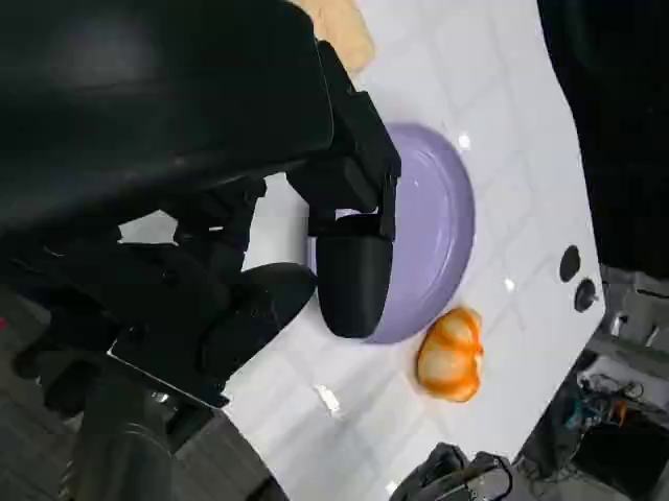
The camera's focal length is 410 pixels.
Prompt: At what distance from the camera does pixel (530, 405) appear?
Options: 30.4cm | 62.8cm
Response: 62.8cm

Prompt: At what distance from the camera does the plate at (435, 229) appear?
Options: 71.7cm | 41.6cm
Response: 41.6cm

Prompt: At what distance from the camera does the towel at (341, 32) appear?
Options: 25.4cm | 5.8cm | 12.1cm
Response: 25.4cm

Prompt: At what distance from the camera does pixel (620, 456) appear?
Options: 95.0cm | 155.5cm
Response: 155.5cm

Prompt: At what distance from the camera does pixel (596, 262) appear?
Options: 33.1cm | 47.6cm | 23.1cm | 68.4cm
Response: 68.4cm

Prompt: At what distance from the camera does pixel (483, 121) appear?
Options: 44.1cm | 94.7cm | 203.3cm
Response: 44.1cm

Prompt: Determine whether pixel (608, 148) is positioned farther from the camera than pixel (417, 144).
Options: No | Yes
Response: Yes

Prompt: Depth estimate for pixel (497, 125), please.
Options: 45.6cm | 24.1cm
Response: 45.6cm

